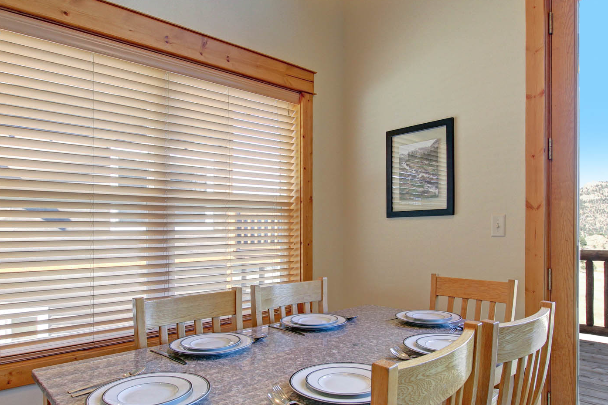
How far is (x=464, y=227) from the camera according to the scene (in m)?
2.43

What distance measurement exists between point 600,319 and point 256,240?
6.50 feet

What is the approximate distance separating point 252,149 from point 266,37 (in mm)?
743

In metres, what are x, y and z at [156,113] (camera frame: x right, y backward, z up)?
(-0.81, -2.36, 0.48)

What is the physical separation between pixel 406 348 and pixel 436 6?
2.22 meters

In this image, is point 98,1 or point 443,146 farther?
point 443,146

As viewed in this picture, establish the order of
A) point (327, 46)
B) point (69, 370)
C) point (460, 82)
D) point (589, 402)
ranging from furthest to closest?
point (327, 46) > point (460, 82) > point (589, 402) > point (69, 370)

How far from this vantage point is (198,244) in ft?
8.12

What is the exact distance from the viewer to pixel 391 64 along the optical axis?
2957 millimetres

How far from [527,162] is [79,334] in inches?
95.8

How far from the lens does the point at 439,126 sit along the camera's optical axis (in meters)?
2.62

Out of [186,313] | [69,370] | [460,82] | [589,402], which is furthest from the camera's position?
[460,82]

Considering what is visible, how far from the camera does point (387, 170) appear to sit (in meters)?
2.92

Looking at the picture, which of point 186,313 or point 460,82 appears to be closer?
point 186,313

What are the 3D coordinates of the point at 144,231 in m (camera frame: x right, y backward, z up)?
(-0.86, -2.26, -0.16)

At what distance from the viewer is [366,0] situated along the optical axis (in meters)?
3.21

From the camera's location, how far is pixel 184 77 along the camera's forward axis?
2.49 m

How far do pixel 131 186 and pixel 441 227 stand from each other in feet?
5.94

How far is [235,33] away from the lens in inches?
106

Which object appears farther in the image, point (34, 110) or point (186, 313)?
point (34, 110)

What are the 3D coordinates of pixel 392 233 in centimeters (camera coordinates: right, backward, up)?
(62, -286, -22)

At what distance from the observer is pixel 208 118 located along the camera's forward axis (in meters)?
2.57

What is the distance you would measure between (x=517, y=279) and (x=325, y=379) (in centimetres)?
156
